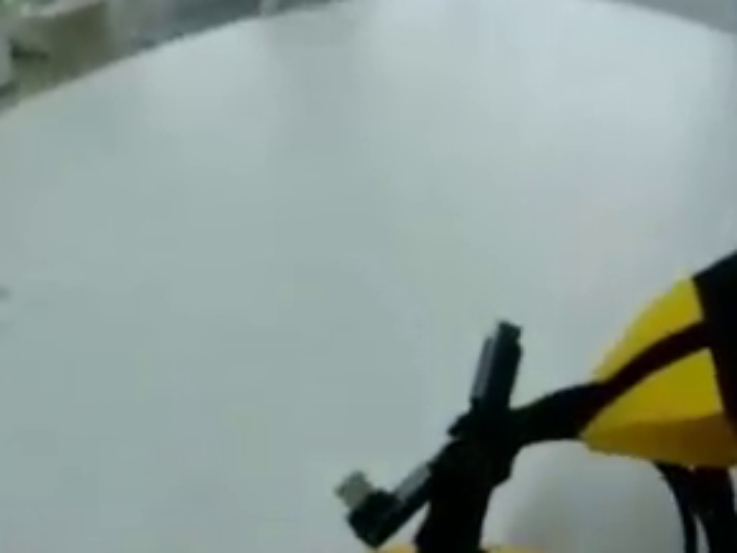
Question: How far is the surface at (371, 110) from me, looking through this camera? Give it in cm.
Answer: 49.9 centimetres.

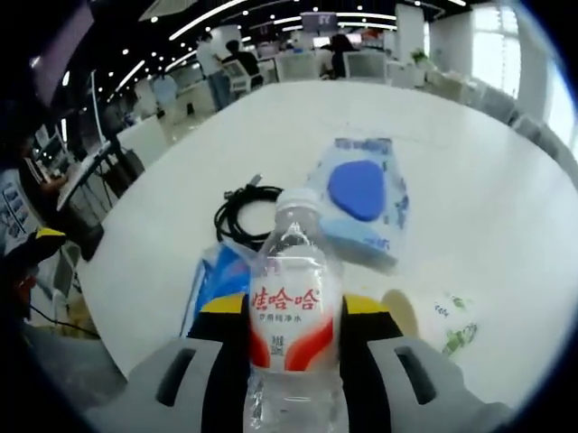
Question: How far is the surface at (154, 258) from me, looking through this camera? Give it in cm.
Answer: 21.8 centimetres.

